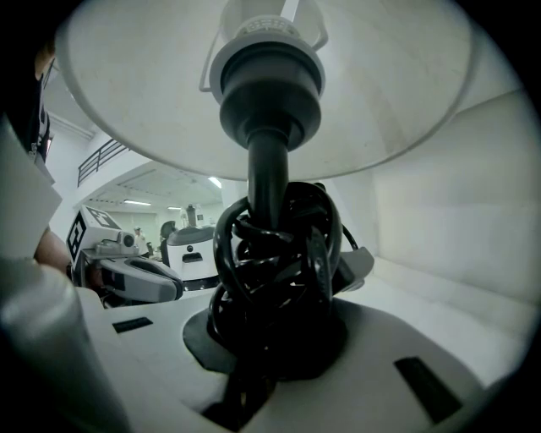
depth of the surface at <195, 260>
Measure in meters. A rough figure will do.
The camera is 0.93 m from the surface at <195, 260>.
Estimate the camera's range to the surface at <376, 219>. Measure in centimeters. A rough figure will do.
Depth: 44 cm.
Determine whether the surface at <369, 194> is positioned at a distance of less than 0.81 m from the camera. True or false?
True
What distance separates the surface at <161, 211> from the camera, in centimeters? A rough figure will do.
The surface at <161, 211> sits about 369 cm away.
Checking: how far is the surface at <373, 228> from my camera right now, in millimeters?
Somewhere near 442 mm.
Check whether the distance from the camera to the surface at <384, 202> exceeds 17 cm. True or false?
True
